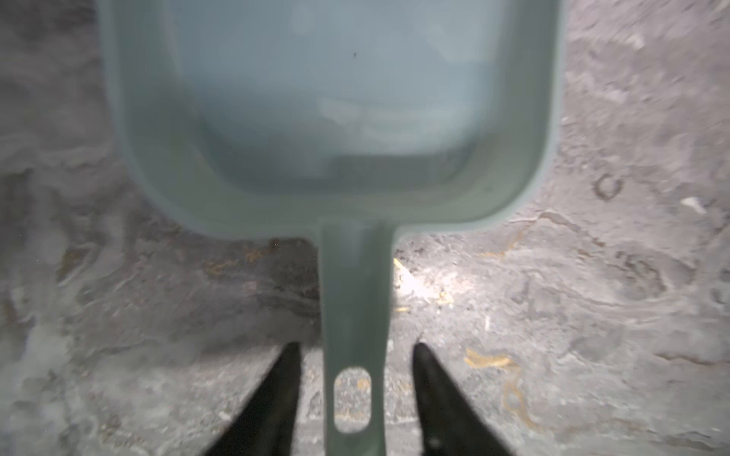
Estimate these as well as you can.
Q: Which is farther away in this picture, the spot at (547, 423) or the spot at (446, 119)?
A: the spot at (547, 423)
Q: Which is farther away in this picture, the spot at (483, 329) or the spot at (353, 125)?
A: the spot at (483, 329)
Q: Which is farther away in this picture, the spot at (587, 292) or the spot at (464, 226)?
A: the spot at (587, 292)
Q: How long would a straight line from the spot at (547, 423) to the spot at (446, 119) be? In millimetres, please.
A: 163 millimeters
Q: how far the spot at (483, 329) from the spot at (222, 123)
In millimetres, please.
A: 136 millimeters
